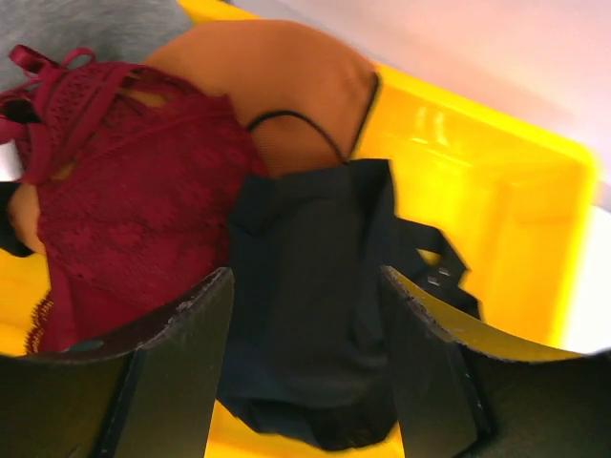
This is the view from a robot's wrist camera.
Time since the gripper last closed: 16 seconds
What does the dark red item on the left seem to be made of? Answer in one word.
Lace
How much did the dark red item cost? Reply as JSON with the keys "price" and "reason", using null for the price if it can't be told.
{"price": null, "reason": "The photo does not show what the item cost."}
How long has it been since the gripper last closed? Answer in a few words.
16 seconds
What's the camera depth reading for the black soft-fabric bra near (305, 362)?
Approximately 18.0 cm.
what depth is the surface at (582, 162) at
Approximately 24.4 cm.
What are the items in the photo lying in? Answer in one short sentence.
They are lying in a yellow bin.
